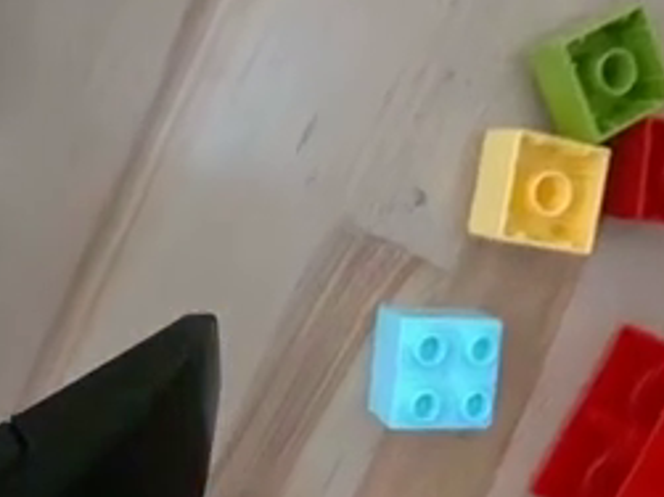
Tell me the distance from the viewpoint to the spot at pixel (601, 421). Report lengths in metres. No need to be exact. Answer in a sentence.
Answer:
The camera is separated from the spot at pixel (601, 421) by 0.27 metres.
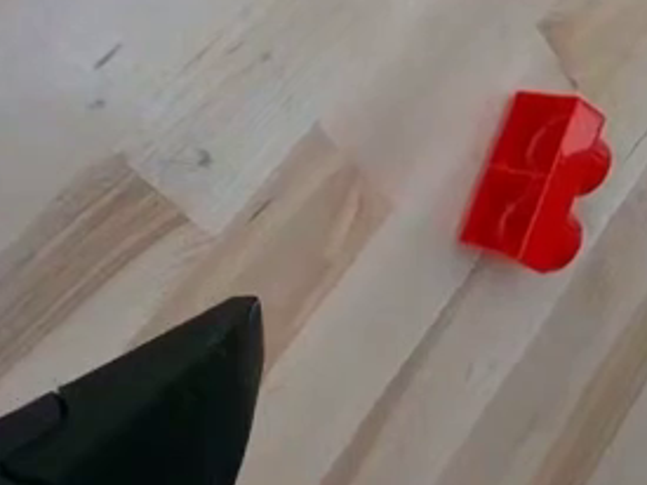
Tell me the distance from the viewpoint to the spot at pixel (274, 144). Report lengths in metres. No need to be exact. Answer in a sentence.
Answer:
The camera is separated from the spot at pixel (274, 144) by 0.25 metres.
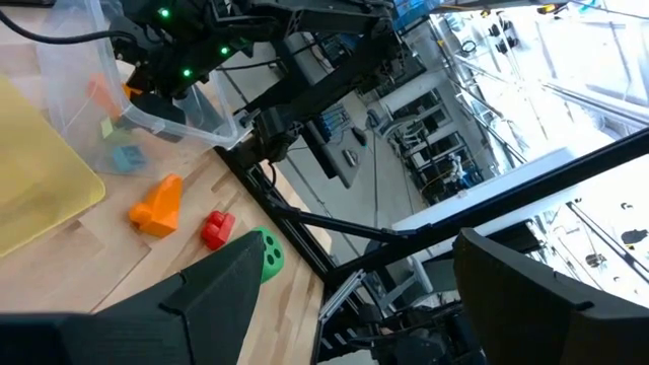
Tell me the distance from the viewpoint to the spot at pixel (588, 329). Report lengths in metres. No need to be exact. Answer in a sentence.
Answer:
The camera is separated from the spot at pixel (588, 329) by 0.05 metres.
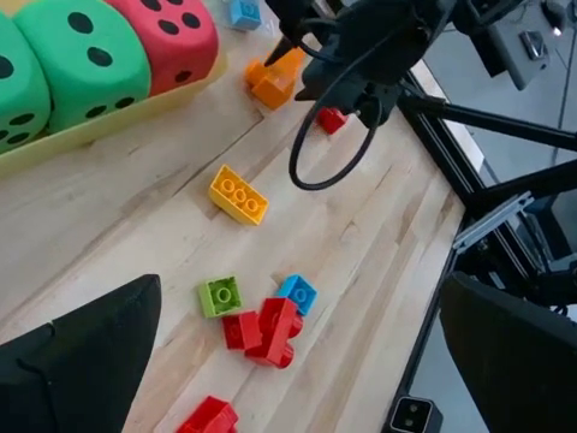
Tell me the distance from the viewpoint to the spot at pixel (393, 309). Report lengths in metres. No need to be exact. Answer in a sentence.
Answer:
The camera is separated from the spot at pixel (393, 309) by 0.53 metres.
